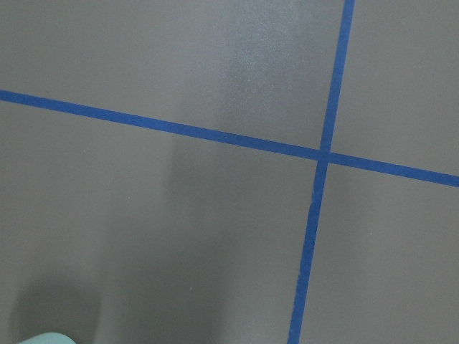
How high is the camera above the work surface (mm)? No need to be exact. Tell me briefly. It's 306 mm up.
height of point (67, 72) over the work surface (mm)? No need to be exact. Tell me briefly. Its height is 0 mm.
